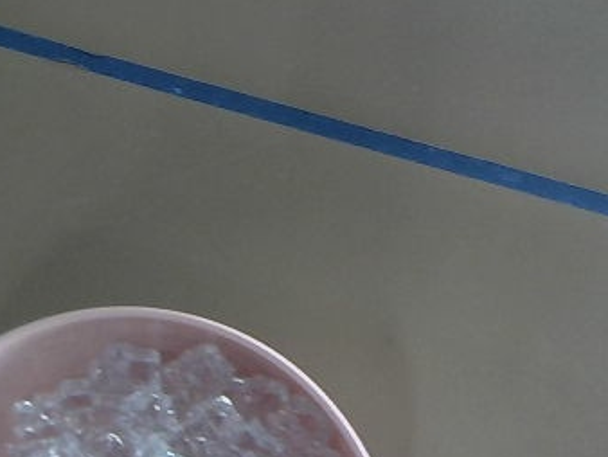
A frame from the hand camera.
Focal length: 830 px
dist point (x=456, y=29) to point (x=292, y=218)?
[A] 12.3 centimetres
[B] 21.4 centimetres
A
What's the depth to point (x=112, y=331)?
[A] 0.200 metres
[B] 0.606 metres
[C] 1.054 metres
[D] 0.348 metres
D
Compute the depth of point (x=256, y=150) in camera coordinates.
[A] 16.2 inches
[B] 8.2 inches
A
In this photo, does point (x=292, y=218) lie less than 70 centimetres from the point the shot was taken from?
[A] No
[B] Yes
B
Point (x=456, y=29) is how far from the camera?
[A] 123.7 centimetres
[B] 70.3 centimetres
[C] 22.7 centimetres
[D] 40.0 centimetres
D
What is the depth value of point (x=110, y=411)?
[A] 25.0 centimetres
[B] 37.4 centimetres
B
